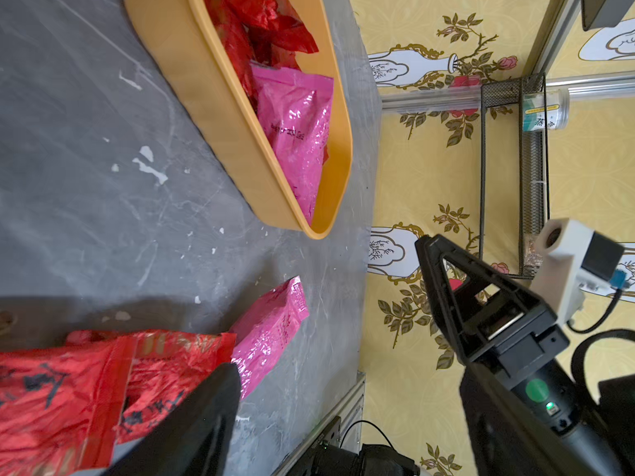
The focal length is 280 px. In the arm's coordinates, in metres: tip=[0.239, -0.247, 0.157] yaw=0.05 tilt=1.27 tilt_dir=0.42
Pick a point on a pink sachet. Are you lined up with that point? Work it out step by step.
Pink sachet: at (265, 328)
Where the gripper would land if lowered straight down: (66, 316)
Error right in the image ≈ 0.112 m
Error up in the image ≈ -0.054 m
Image right, in the arm's axes = (cos(yaw), sin(yaw)) = (cos(0.05), sin(0.05)) = (0.999, 0.050)
Image up, in the arm's axes = (-sin(yaw), cos(yaw)) = (-0.050, 0.999)
Move = error right × image right + error up × image up = 0.112 × (0.999, 0.050) + (-0.054) × (-0.050, 0.999) = (0.115, -0.048) m
Target = tip + move = (0.239, -0.247) + (0.115, -0.048) = (0.354, -0.295) m
Length of the move = √(0.115² + (-0.048)²) = 0.125 m
Lined up (within 0.02 m)? 0.125 ≥ 0.02, so no
